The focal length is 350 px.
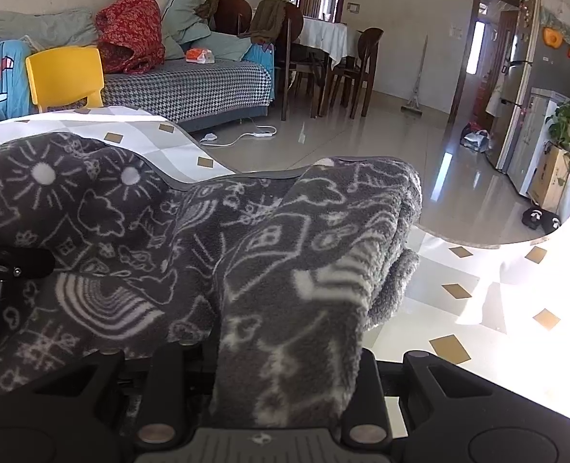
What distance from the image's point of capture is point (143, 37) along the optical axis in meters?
1.33

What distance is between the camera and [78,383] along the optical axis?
6.9 centimetres

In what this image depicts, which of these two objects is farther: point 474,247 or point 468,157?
point 468,157

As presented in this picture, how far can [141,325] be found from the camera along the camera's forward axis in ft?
0.48

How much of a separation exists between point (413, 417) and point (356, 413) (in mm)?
19

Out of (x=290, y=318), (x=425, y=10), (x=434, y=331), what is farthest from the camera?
(x=425, y=10)

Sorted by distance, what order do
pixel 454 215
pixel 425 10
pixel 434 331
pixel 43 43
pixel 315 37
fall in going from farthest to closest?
pixel 425 10 → pixel 315 37 → pixel 454 215 → pixel 43 43 → pixel 434 331

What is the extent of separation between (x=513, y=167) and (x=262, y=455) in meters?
2.81

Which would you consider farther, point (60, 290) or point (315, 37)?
point (315, 37)

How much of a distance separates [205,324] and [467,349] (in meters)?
0.35

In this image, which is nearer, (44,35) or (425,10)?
(44,35)

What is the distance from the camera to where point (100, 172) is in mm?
216

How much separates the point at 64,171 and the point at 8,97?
86.8 cm

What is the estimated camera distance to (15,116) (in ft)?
2.43

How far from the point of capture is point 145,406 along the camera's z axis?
0.198ft

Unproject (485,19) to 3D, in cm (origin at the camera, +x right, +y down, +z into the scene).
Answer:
(263.4, -273.1, 350.7)

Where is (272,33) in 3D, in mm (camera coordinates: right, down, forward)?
(-62, -1252, 2030)

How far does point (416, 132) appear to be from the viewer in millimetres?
3128

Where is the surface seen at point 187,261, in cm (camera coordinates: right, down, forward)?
(-4.8, 1.5, 17.1)

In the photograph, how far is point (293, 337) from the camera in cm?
7.4

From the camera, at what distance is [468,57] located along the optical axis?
376.3cm

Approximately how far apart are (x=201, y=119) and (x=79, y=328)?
1.65 metres

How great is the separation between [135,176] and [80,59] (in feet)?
3.17
